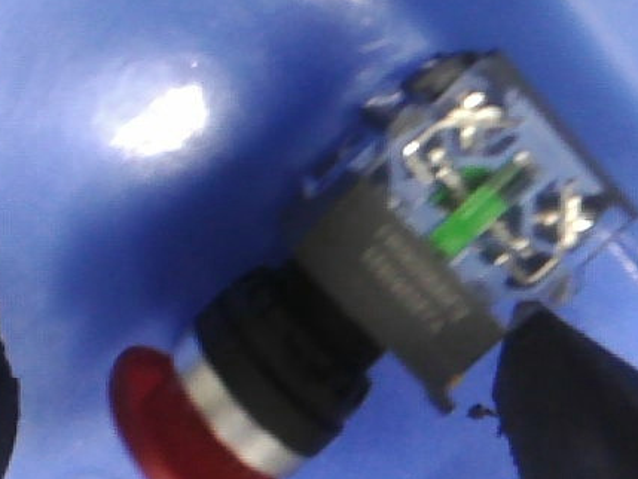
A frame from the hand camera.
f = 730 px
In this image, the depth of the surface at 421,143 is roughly 10cm.
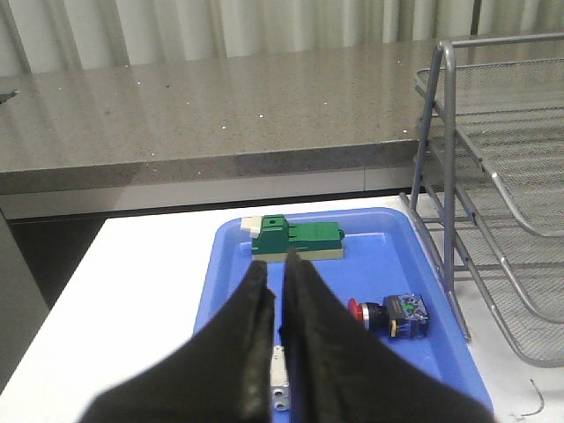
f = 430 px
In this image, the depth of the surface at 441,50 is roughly 41cm.
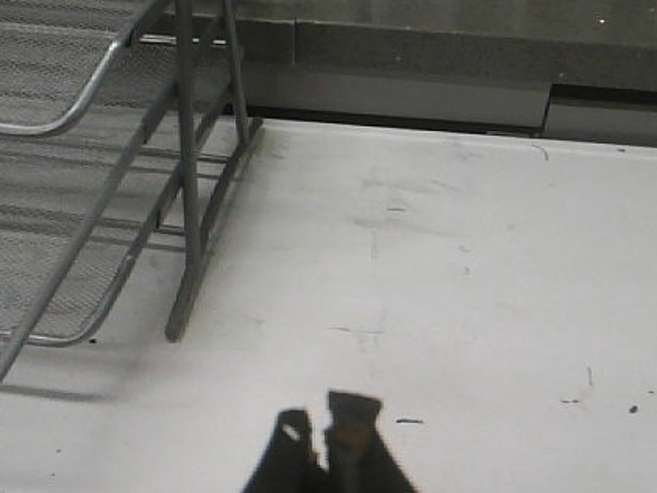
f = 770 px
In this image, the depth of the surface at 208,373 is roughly 46cm.
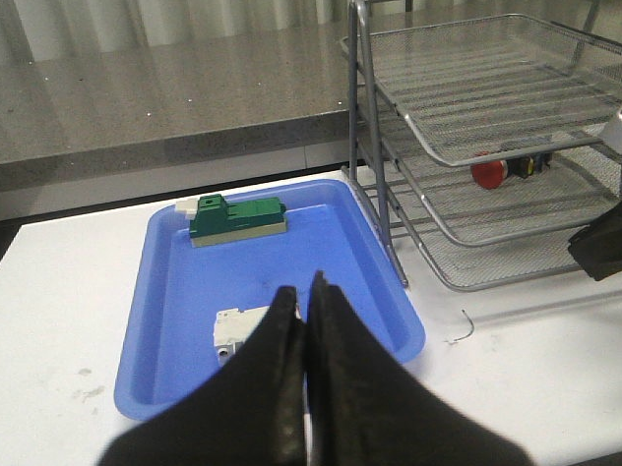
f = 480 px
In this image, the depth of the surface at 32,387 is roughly 44cm.
